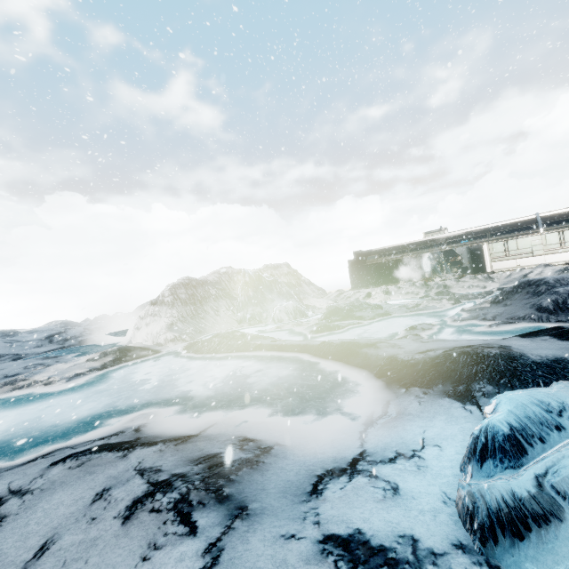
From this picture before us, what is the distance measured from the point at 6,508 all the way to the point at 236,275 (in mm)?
27791

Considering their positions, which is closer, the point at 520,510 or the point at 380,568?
the point at 380,568

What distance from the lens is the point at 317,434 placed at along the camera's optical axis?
224 inches

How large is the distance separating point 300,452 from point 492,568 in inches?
118

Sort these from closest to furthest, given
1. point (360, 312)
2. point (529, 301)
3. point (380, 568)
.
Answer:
point (380, 568), point (529, 301), point (360, 312)

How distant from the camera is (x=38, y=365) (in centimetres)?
1809

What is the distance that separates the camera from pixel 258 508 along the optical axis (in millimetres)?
3592

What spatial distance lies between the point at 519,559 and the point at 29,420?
44.2 ft

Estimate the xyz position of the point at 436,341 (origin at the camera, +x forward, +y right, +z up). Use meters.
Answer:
(9.59, 5.14, -1.93)

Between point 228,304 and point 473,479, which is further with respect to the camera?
point 228,304

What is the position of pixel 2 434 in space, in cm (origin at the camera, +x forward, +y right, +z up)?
(903, -896, -476)

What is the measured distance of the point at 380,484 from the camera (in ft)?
12.3

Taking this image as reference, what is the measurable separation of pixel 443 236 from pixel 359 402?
29725 millimetres

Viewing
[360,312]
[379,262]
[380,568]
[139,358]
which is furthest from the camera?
[379,262]

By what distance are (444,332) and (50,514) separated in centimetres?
1355

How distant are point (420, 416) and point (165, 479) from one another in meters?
4.60

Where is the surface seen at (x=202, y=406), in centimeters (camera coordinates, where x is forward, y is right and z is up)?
(842, -243, -362)

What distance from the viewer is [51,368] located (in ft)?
51.4

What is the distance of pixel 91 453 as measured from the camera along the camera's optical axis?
5.61 metres

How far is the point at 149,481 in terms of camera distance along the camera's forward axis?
4.38 meters

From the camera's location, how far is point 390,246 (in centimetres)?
3497

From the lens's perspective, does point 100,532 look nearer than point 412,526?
No

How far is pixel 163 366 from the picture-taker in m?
14.7
